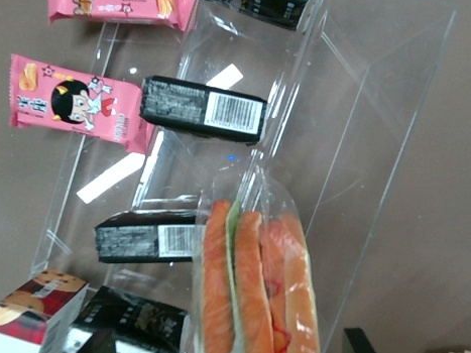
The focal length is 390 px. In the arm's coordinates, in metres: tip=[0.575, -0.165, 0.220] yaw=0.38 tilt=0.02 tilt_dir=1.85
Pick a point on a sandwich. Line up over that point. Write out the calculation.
Sandwich: pixel (259, 289)
Spot straight below the gripper: (233, 332)
Error right in the picture ≈ 0.010 m
Error up in the picture ≈ 0.014 m
Picture right, in the arm's axes = (cos(yaw), sin(yaw)) = (cos(0.38), sin(0.38)) = (0.929, 0.371)
Picture up, in the arm's axes = (-sin(yaw), cos(yaw)) = (-0.371, 0.929)
Move = error right × picture right + error up × picture up = 0.010 × (0.929, 0.371) + 0.014 × (-0.371, 0.929) = (0.004, 0.017) m
Goal = tip + move = (0.575, -0.165) + (0.004, 0.017) = (0.579, -0.148) m
Distance to move = √(0.004² + 0.017²) = 0.017 m
Lined up before the move (within 0.02 m)? 0.017 < 0.02, so yes
